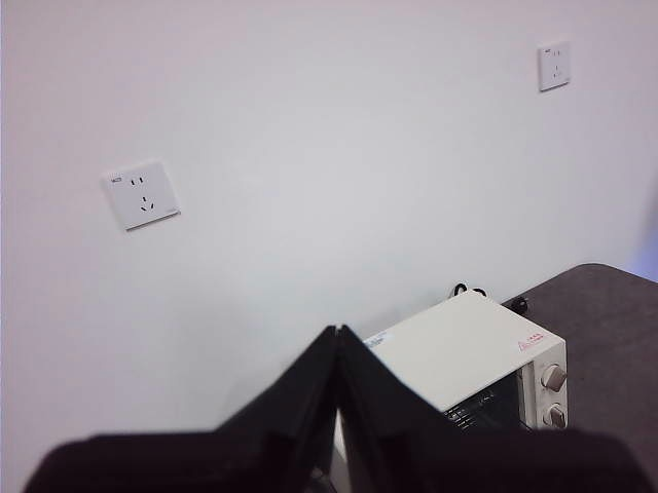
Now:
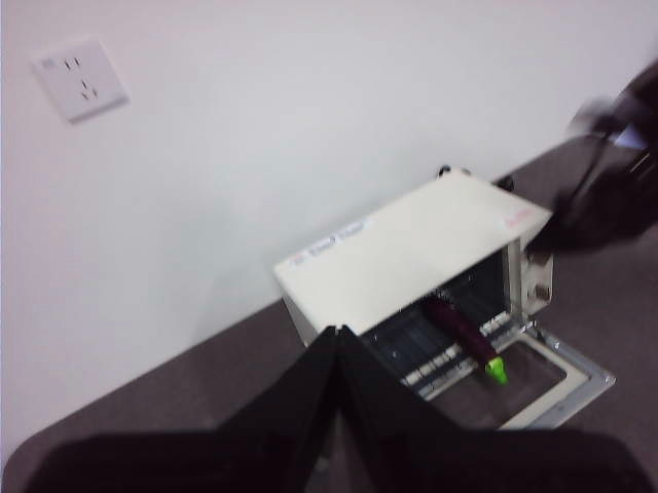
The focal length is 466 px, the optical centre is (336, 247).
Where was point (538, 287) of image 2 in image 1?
[553, 412]
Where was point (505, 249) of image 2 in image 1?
[519, 371]
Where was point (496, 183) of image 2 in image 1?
[509, 304]
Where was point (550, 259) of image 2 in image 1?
[564, 384]
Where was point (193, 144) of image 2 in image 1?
[230, 253]
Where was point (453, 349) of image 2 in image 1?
hidden
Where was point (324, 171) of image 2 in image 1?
[346, 282]
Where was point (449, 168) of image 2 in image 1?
[465, 287]
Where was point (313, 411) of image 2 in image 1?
on the gripper
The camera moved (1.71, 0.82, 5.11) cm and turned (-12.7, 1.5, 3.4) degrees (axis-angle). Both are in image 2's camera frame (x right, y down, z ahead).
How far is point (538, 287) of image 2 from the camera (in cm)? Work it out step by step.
Match in image 1: (553, 412)
Lens distortion: small
With the camera's turn undone = (553, 412) rotated by (12.7, -1.5, -3.4) degrees = (534, 290)
Disparity in x = 534 - 538 = -4 px, too small to triangulate
Depth by eye ≈ 70.6 cm
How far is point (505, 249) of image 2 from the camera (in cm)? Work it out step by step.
Match in image 1: (519, 371)
Lens distortion: small
With the camera's turn undone = (519, 371) rotated by (12.7, -1.5, -3.4) degrees = (503, 254)
Disparity in y = 254 - 249 = 5 px, too small to triangulate
Depth by eye ≈ 64.6 cm
